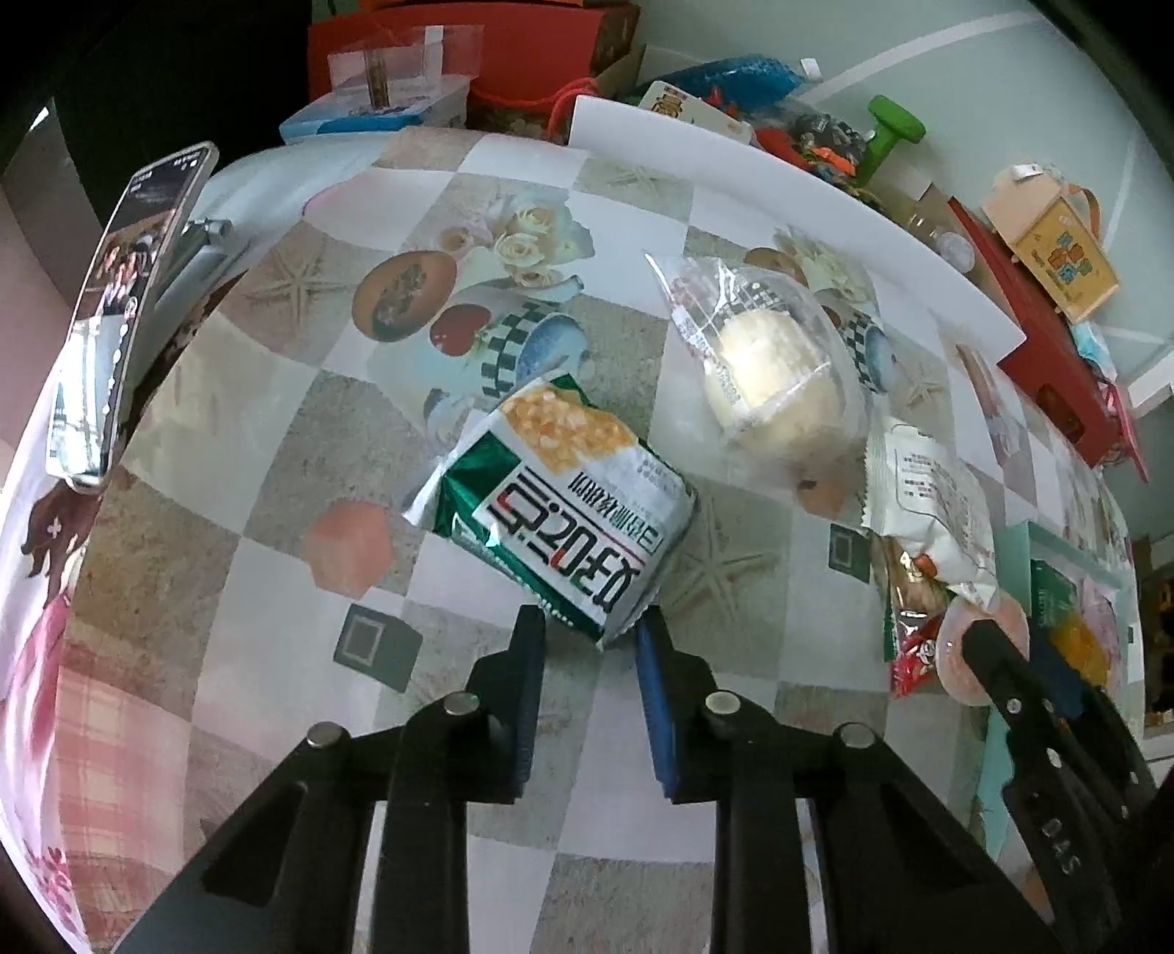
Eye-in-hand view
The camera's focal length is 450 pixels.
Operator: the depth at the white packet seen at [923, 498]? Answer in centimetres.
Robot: Close to 12.2cm.
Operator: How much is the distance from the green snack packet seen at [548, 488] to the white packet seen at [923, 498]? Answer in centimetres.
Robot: I'd say 12.5cm.
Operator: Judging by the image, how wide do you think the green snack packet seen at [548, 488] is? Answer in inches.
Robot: About 2.5in across.
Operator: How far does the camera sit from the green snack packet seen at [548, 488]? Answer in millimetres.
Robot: About 114mm.
